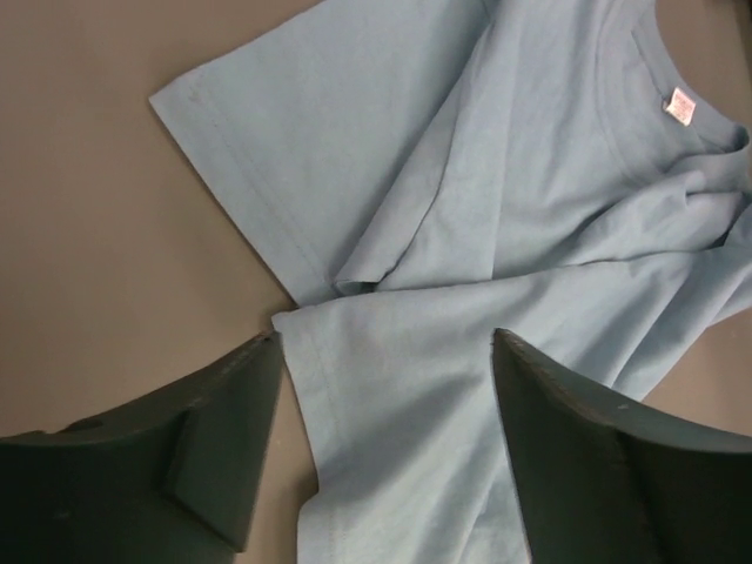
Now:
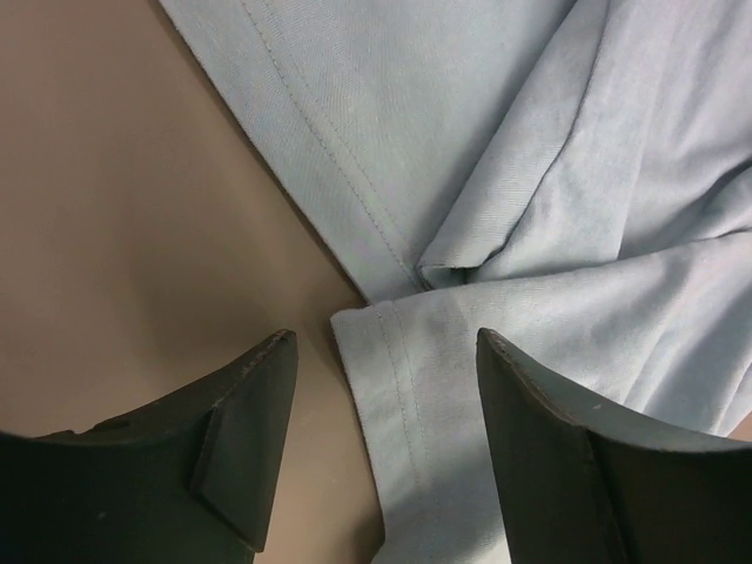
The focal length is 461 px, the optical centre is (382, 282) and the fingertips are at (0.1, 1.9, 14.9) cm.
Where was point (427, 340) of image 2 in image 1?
[341, 333]
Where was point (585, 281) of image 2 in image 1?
[460, 294]
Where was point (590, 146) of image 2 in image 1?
[455, 198]
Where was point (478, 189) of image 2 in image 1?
[375, 229]
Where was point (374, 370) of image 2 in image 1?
[304, 356]
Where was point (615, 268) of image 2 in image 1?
[485, 285]
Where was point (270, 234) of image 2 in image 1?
[230, 261]
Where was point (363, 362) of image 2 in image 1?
[296, 349]
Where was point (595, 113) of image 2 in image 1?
[454, 177]
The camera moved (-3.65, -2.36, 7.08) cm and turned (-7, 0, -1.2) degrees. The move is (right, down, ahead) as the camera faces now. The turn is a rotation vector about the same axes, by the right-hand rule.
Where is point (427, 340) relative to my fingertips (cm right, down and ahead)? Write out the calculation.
Match in image 1: (341, 333)
Lens distortion: small
With the camera's turn undone = (341, 333) rotated by (7, 0, 1.2) degrees = (341, 276)
Parallax in x = 341 - 427 = -86 px
Pixels from centre = 341 - 382 = -41 px
Depth = (focal length · move right - pixels from centre · move ahead) / parallax = (461 · (-3.65) - (-41) · 7.08) / (-86) = (-1682.65 - (-290.28)) / (-86) = -1392.37 / (-86) = 16.2 cm
Right of the camera = (x - centre x) · depth / focal length = (427 - 382) · 16.2 / 461 = 1.6 cm
Down from the camera = (y - centre y) · depth / focal length = (340 - 282) · 16.2 / 461 = 2.0 cm
From the fingertips = (right, down, depth) - fingertips = (1.6, 2.0, 16.2) - (0.1, 1.9, 14.9) = (1.5, 0.1, 1.3) cm
Would the fingertips close on that exact spot? maybe
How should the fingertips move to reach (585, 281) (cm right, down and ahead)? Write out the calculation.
Match in image 1: (460, 294)
Lens distortion: small
With the camera's turn undone = (460, 294) rotated by (7, 0, 1.2) degrees = (461, 239)
Parallax in x = 461 - 585 = -124 px
Pixels from centre = 461 - 382 = 79 px
Depth = (focal length · move right - pixels from centre · move ahead) / parallax = (461 · (-3.65) - 79 · 7.08) / (-124) = (-1682.65 - 559.32) / (-124) = -2241.97 / (-124) = 18.1 cm
Right of the camera = (x - centre x) · depth / focal length = (585 - 382) · 18.1 / 461 = 8.0 cm
Down from the camera = (y - centre y) · depth / focal length = (281 - 282) · 18.1 / 461 = 0.0 cm
From the fingertips = (right, down, depth) - fingertips = (8.0, 0.0, 18.1) - (0.1, 1.9, 14.9) = (7.9, -1.9, 3.2) cm
Would the fingertips close on that exact spot? no
